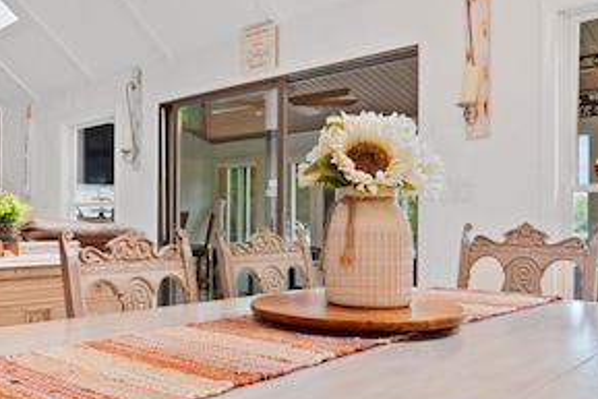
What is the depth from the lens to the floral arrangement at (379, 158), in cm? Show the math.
Edge pixels: (297, 169), (443, 169)
True size across the line of sight ≈ 31.0 cm
Apparent size = 443 - 297 = 146 px
Focal length ≈ 620 px
Distance = focal length * true size / apparent size = 620 * 31.0 / 146 = 131.6 cm
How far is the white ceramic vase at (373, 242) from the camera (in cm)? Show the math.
Edge pixels: (366, 194), (366, 308)
True size across the line of sight ≈ 24.9 cm
Apparent size = 308 - 194 = 114 px
Distance = focal length * true size / apparent size = 620 * 24.9 / 114 = 135.4 cm
